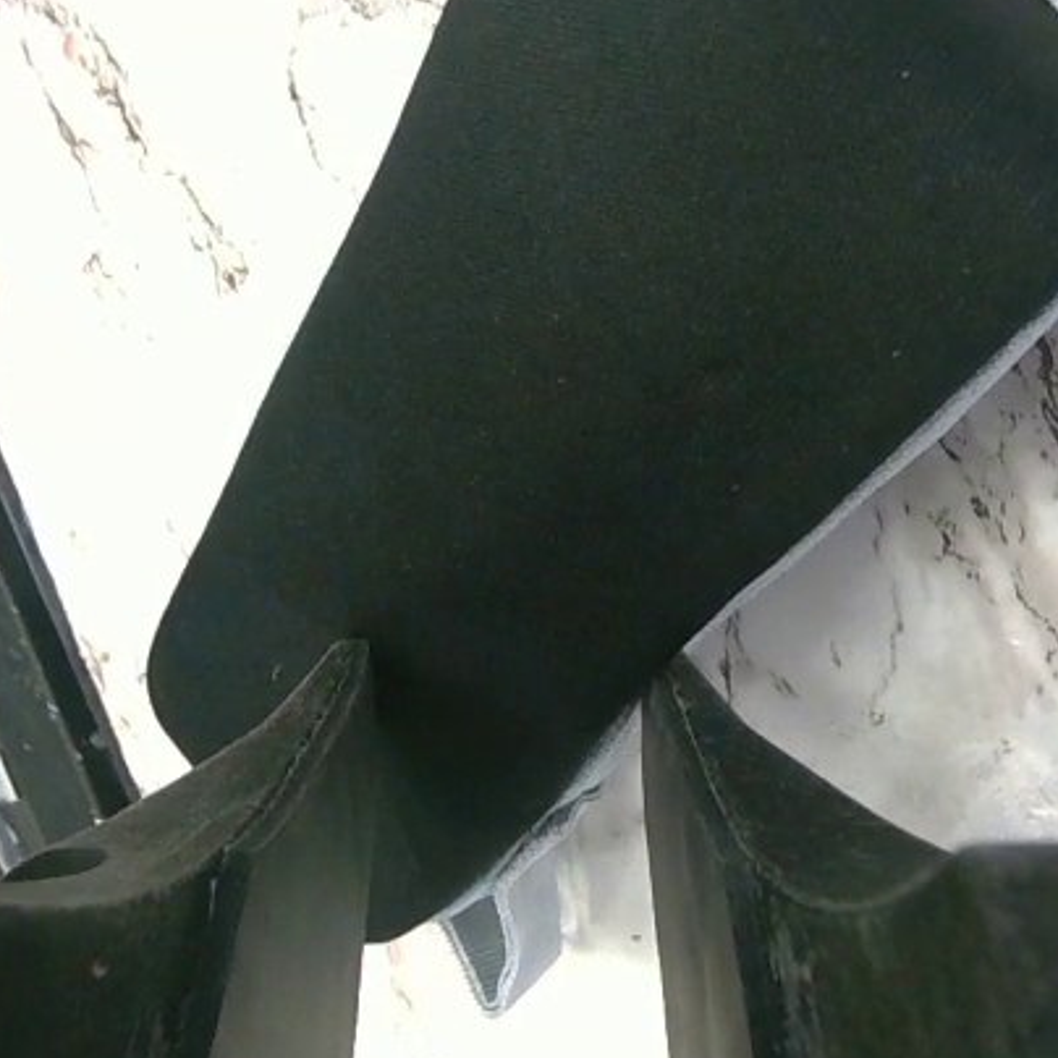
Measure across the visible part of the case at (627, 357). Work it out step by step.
Physical span ≈ 6.9 cm
Opposite edges: (395, 129), (816, 542)
Span in the image = √((816 - 395)² + (542 - 129)²) = 590 px
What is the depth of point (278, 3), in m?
0.187
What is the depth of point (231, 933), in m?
0.069
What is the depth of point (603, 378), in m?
0.115
